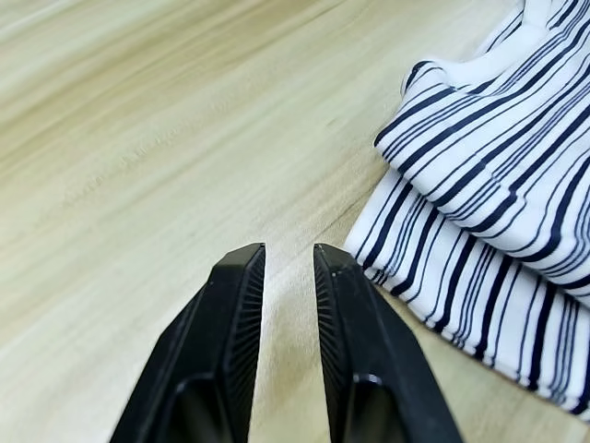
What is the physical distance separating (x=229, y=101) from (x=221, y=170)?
0.166 feet

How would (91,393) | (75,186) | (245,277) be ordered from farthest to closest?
(75,186) → (91,393) → (245,277)

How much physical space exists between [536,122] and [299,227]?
0.137 meters

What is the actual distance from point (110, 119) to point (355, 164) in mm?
147

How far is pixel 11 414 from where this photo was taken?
10.5 cm

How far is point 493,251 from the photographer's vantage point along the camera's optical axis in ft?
0.397

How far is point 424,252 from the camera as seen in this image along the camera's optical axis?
121 millimetres

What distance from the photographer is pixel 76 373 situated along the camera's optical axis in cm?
11.1

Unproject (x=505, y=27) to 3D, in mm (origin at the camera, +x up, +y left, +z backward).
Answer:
(141, -140, -185)

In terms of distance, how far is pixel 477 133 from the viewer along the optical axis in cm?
13.3

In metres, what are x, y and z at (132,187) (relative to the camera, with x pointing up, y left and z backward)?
(0.025, 0.086, -0.146)

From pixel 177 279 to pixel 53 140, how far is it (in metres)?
0.118

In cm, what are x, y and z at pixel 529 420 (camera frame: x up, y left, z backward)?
(-6.9, -8.7, -10.3)

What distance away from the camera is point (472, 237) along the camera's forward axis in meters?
0.123

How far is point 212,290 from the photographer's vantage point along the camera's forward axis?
0.067 metres

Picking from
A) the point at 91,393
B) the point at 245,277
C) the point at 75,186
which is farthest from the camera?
the point at 75,186

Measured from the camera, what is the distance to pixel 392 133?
0.133 metres

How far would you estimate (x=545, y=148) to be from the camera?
137 millimetres

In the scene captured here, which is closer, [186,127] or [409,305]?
[409,305]

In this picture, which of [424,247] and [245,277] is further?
[424,247]

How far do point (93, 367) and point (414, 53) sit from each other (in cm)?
24.4

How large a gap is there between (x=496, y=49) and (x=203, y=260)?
215 millimetres

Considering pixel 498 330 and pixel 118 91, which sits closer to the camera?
pixel 498 330
